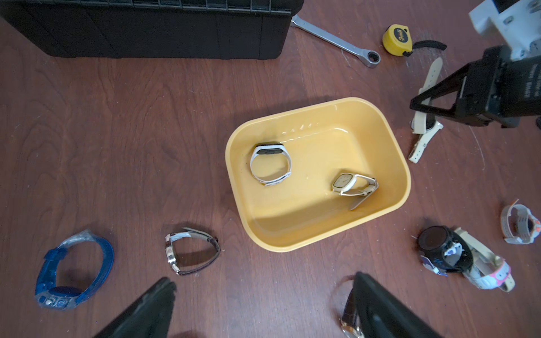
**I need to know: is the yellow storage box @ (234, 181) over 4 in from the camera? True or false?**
True

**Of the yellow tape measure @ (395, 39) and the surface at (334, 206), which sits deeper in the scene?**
yellow tape measure @ (395, 39)

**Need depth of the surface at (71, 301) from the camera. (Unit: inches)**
8.3

